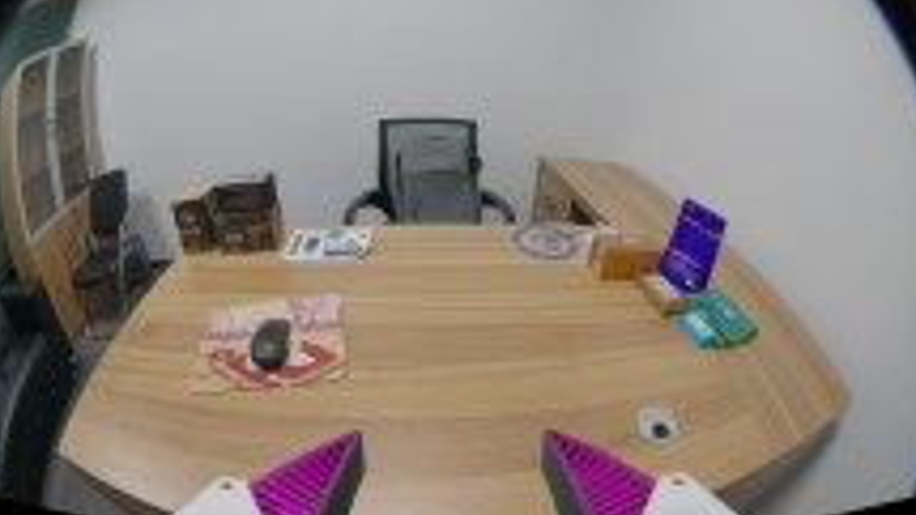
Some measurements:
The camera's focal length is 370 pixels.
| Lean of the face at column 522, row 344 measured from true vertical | 90 deg |
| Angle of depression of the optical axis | 30 deg |
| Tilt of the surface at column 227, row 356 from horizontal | 1 deg |
